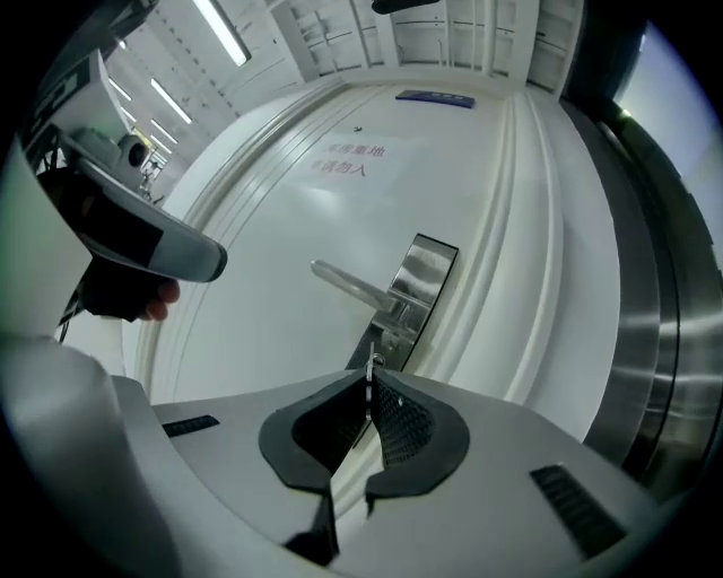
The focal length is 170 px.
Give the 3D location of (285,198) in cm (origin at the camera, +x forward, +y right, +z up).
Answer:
(37.6, -19.6, 22.1)

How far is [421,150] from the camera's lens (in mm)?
321

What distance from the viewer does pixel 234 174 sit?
48.5cm

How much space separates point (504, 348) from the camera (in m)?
0.146

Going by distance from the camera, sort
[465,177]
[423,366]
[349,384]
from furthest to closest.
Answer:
[465,177]
[423,366]
[349,384]

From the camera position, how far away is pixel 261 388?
0.244 m

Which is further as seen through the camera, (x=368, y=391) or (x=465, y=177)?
(x=465, y=177)

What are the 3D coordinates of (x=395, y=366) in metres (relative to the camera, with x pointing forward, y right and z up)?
(0.200, 0.040, -0.100)

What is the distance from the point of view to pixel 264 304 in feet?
0.962

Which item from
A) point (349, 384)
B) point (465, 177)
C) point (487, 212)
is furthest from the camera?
point (465, 177)

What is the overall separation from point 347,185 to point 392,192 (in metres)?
0.103

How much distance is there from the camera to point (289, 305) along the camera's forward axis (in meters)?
0.279

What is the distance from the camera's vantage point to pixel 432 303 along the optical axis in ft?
0.706

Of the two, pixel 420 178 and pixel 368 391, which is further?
pixel 420 178

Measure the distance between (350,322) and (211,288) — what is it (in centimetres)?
39.0

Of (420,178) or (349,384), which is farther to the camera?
(420,178)

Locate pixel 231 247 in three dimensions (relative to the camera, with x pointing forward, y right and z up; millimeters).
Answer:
(377, -349, 102)

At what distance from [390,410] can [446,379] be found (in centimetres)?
12.0

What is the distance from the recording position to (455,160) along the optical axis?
0.954 feet

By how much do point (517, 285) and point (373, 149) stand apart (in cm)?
42.3

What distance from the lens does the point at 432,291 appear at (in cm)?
22.0

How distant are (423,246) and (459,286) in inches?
3.16

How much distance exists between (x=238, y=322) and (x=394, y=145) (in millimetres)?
539
